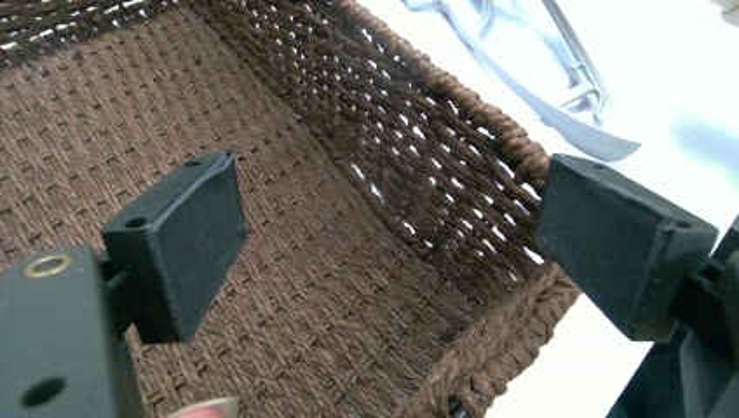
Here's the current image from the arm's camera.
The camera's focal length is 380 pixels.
The surface at 375,201 — depth?
about 25.0 cm
please estimate depth for the woven floor at 288,262
about 22.8 cm
